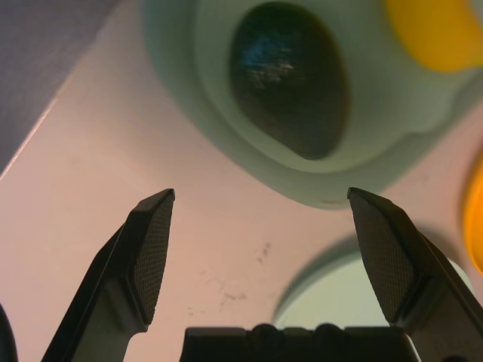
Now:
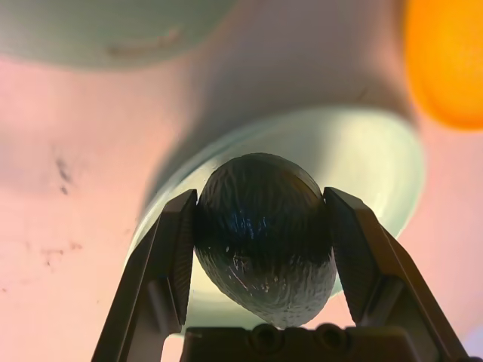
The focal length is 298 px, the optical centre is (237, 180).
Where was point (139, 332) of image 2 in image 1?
on the gripper
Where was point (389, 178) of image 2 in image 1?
hidden
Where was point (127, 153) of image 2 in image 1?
[304, 247]
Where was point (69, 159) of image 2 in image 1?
[274, 243]
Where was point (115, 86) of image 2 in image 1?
[318, 212]
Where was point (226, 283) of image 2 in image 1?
hidden
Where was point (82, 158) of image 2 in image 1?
[281, 244]
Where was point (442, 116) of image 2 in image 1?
out of view
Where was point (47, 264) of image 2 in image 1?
[222, 304]
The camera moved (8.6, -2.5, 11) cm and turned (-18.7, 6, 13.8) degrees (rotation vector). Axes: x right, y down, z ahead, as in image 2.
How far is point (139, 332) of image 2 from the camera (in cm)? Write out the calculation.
Same point in image 1: it moves with the camera, so can't triangulate
Depth ≈ 7.0 cm
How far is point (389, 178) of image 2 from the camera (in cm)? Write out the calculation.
Same point in image 1: hidden, so can't triangulate
Depth ≈ 19.6 cm
